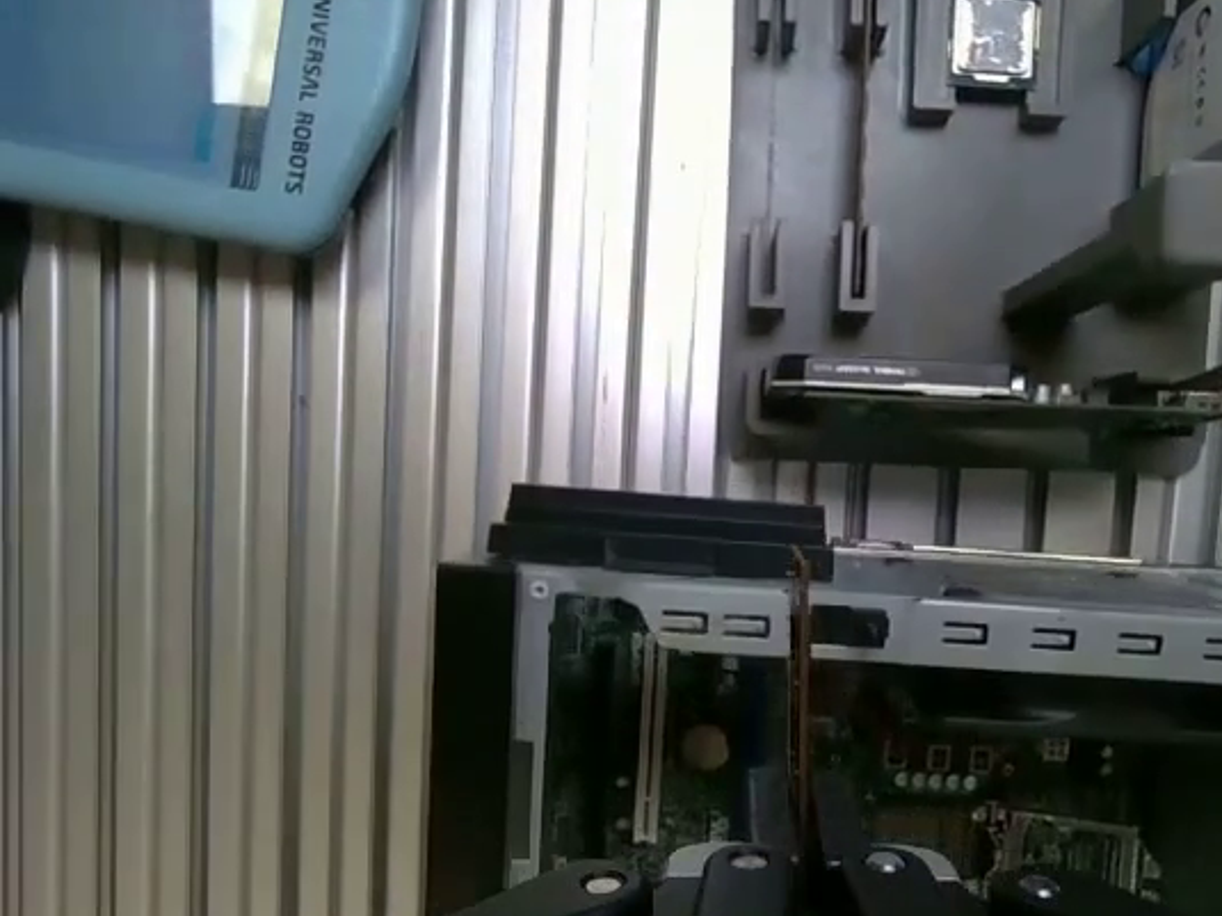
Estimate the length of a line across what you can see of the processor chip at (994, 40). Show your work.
Physical size ≈ 3.3 cm
Edge pixels: (953, 38), (1035, 42)
Size in pixels = √((1035 - 953)² + (42 - 38)²) = 82 px
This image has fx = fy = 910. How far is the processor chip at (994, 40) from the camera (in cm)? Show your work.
Distance from the camera = focal length × physical size / size in pixels = 910 × 3.3 / 82 = 36.6 cm
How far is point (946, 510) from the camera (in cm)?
39.3
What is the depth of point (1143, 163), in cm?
36.9
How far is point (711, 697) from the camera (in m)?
0.376
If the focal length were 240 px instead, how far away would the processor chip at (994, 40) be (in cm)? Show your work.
Distance from the camera = focal length × physical size / size in pixels = 240 × 3.3 / 82 = 9.7 cm
